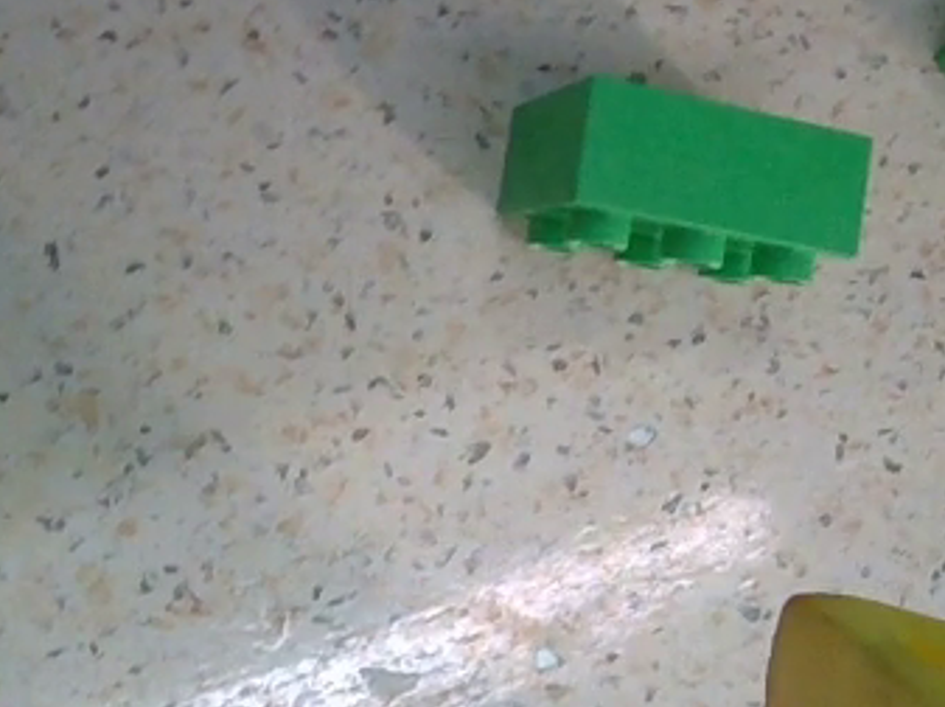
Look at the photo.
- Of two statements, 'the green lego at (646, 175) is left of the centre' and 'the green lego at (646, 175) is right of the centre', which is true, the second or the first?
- The second.
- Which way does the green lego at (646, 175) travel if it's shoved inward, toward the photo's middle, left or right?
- Left.
